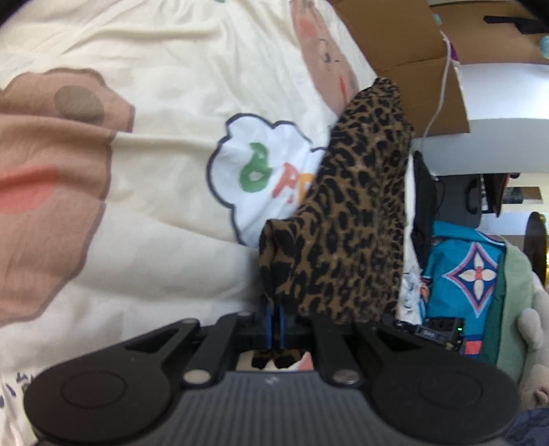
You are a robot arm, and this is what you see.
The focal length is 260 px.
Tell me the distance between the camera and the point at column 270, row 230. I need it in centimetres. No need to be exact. 15 centimetres.
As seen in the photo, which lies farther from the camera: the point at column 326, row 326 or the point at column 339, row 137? The point at column 339, row 137.
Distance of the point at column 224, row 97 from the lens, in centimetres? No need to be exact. 16 centimetres.
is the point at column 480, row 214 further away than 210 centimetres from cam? No.
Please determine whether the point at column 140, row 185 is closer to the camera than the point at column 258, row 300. Yes.
